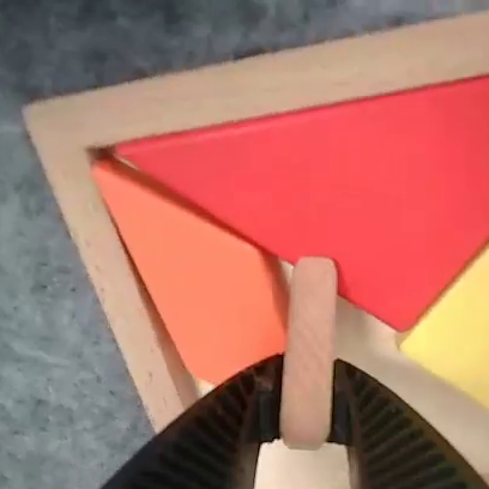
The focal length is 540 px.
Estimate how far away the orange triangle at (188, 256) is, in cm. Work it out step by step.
True size: about 2.3 cm
Edge pixels: (141, 280), (233, 234)
Size in the image = sqrt((233 - 141)^2 + (280 - 234)^2) = 103 px
Distance = focal length * true size / size in the image = 540 * 2.3 / 103 = 12.1 cm
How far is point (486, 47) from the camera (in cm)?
9.7
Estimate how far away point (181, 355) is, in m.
0.126
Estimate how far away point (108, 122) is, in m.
0.101
